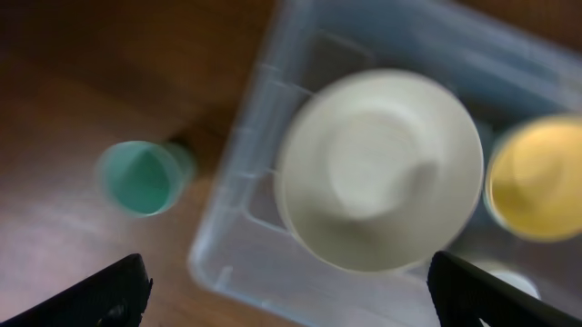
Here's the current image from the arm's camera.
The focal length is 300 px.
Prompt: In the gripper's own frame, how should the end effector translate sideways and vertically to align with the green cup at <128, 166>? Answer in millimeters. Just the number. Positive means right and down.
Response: (-173, +67)

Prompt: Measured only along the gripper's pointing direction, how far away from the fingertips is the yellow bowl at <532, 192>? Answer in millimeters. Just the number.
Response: 213

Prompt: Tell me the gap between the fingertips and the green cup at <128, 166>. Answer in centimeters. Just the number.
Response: 27.7

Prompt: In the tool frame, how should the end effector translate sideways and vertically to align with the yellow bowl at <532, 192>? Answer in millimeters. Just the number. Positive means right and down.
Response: (+272, +102)

